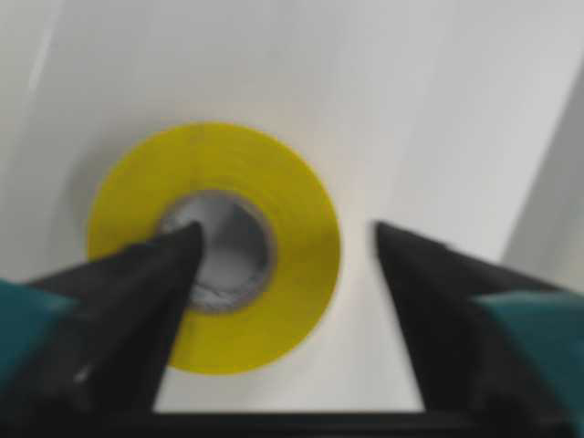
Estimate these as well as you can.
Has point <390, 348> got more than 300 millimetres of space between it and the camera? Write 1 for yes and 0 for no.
0
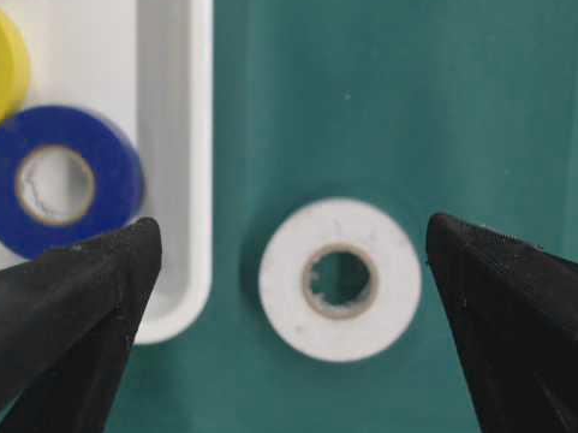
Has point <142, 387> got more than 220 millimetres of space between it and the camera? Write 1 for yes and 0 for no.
1
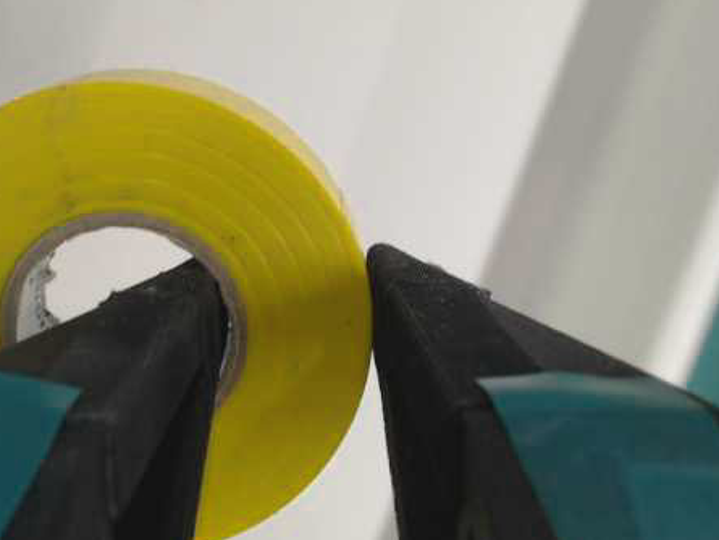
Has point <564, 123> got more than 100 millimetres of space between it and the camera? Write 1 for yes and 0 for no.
1
